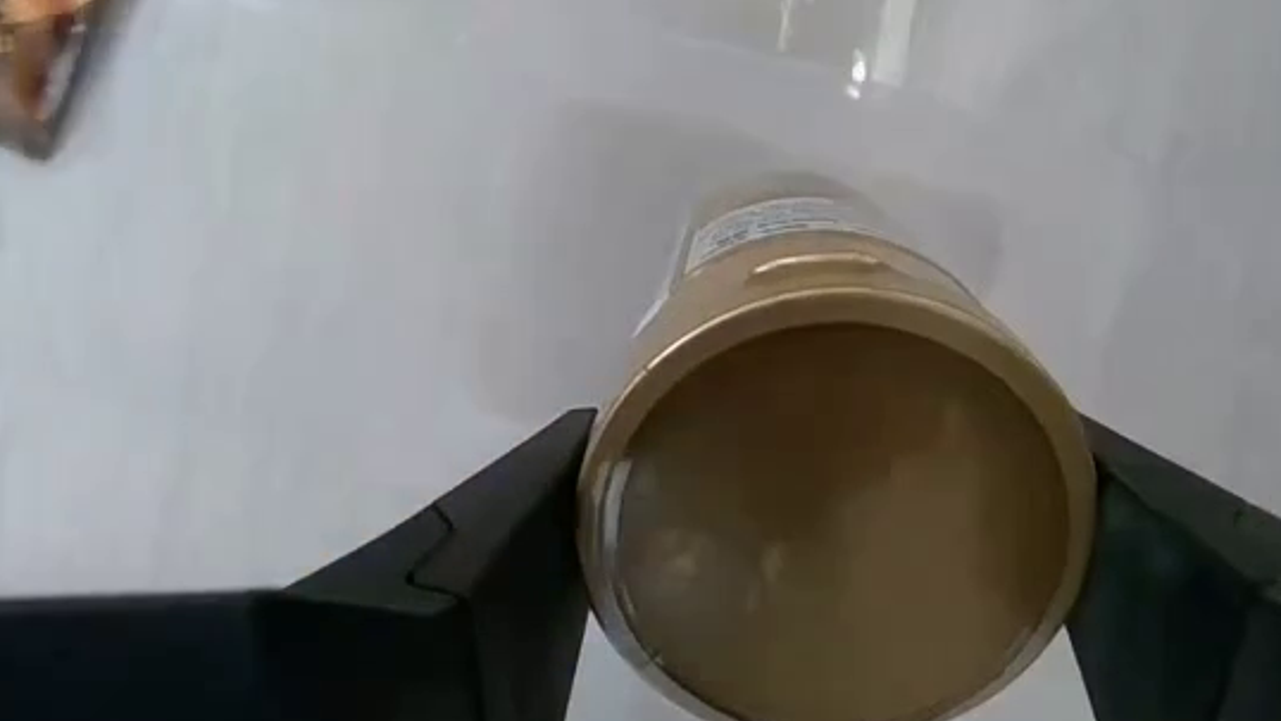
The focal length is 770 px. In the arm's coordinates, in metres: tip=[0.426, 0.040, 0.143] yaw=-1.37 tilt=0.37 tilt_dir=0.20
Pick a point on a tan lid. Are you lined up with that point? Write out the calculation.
Tan lid: pixel (834, 524)
Where the gripper would land: (814, 450)
Offset right in the image ≈ 0.000 m
Offset up in the image ≈ -0.006 m
Image right, in the arm's axes = (cos(yaw), sin(yaw)) = (cos(-1.37), sin(-1.37)) = (0.199, -0.980)
Image up, in the arm's axes = (-sin(yaw), cos(yaw)) = (0.980, 0.199)
Move = offset right · image right + offset up · image up = 0.000 · (0.199, -0.980) + (-0.006) · (0.980, 0.199) = (-0.006, -0.001) m
Goal = tip + move = (0.426, 0.040) + (-0.006, -0.001) = (0.420, 0.039) m
Distance to move = √((-0.006)² + (-0.001)²) = 0.006 m
Lined up (within 0.02 m)? 0.006 < 0.02, so yes
